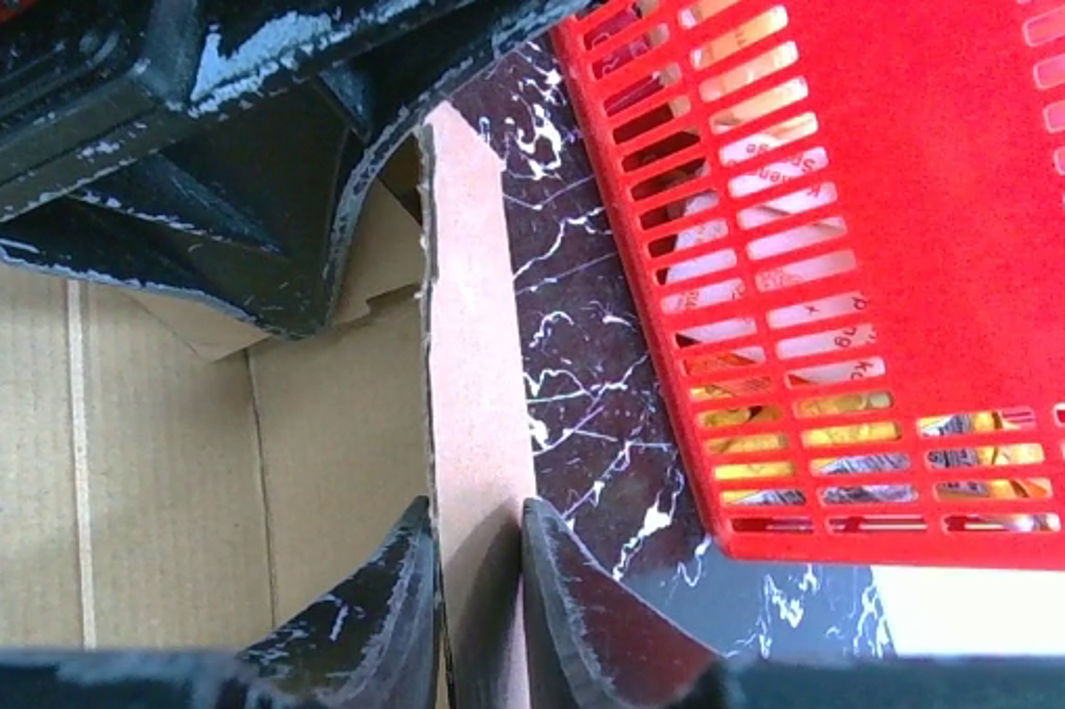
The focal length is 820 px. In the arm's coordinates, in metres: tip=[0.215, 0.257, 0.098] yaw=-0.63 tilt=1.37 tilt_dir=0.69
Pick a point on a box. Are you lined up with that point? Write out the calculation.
Box: at (59, 467)
Where the gripper would land if it went straight down: (217, 582)
Error right in the image: about -0.042 m
Error up in the image: about 0.019 m
Image right, in the arm's axes = (cos(yaw), sin(yaw)) = (cos(-0.63), sin(-0.63)) = (0.808, -0.589)
Image up, in the arm's axes = (-sin(yaw), cos(yaw)) = (0.589, 0.808)
Move = error right * image right + error up * image up = -0.042 * (0.808, -0.589) + 0.019 * (0.589, 0.808) = (-0.023, 0.040) m
Target = tip + move = (0.215, 0.257) + (-0.023, 0.040) = (0.192, 0.297) m
Length of the move = sqrt((-0.023)^2 + 0.040^2) = 0.046 m
Lined up (within 0.02 m)? 0.046 >= 0.02, so no
